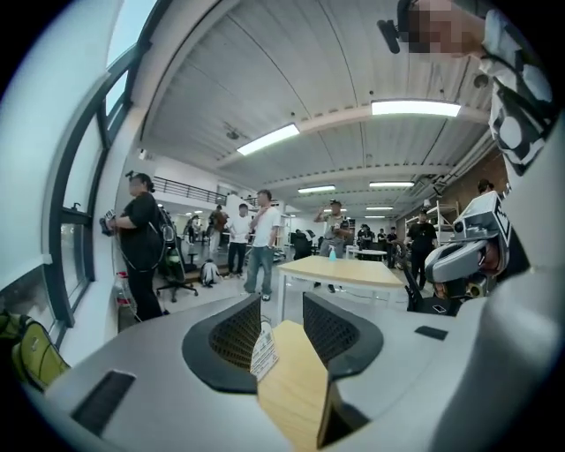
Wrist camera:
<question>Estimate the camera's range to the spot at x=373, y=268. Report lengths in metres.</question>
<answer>About 1.140 m</answer>
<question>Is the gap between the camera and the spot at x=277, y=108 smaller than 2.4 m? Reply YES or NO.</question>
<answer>YES</answer>
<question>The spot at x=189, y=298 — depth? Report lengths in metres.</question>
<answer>About 1.598 m</answer>
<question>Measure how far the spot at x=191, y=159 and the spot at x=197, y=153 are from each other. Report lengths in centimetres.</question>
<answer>About 20.7 cm</answer>
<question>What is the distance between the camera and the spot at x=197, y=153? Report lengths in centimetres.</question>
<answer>About 257.5 cm</answer>
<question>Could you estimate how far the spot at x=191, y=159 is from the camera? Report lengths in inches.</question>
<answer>About 99.8 in</answer>
